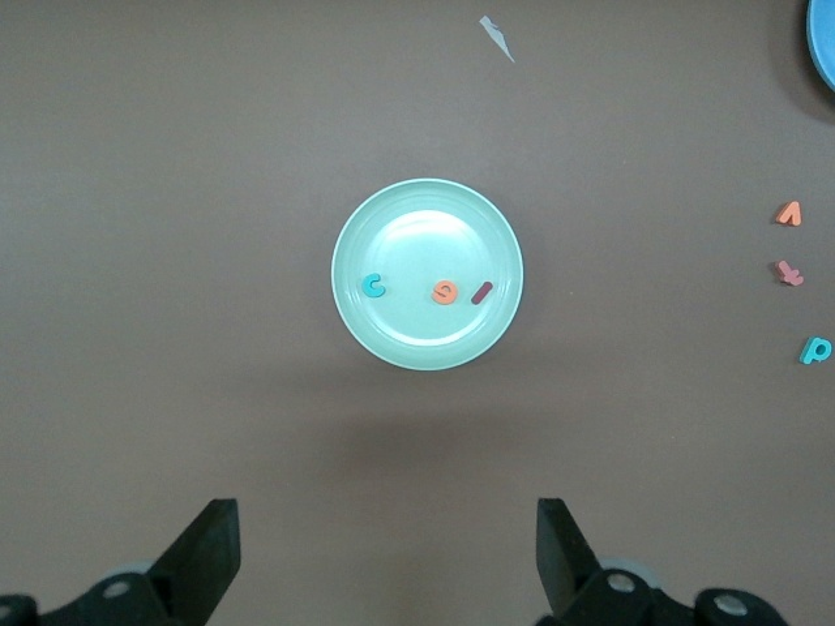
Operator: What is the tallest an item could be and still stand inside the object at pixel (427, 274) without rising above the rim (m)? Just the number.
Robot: 0.02
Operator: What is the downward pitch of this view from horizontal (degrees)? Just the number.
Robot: 83
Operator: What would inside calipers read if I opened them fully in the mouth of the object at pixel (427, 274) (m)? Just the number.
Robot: 0.19
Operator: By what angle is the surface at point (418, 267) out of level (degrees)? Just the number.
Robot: 1
